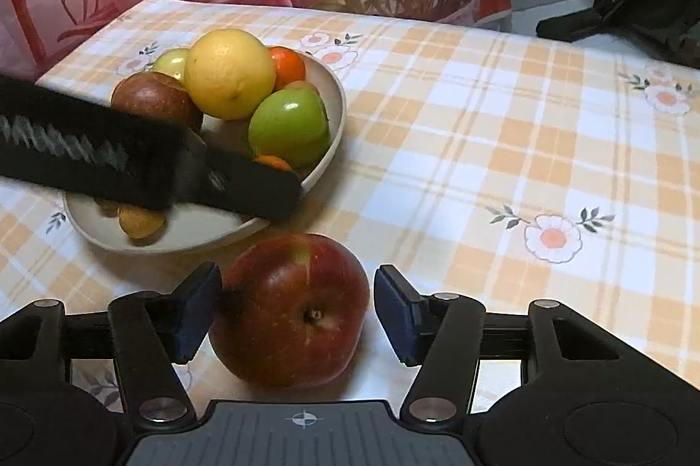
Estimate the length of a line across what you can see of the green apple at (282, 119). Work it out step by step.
True size ≈ 4.4 cm
Edge pixels: (256, 110), (330, 136)
Size in pixels = √((330 − 256)² + (136 − 110)²) = 78 px
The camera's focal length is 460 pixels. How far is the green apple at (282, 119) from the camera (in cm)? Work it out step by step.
Distance from the camera = focal length × true size ÷ size in pixels = 460 × 4.4 ÷ 78 = 25.9 cm
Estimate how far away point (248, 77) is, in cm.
26.0
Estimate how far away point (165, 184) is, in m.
0.094
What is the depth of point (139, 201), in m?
0.091
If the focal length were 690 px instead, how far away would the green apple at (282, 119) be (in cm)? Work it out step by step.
Distance from the camera = focal length × true size ÷ size in pixels = 690 × 4.4 ÷ 78 = 38.9 cm
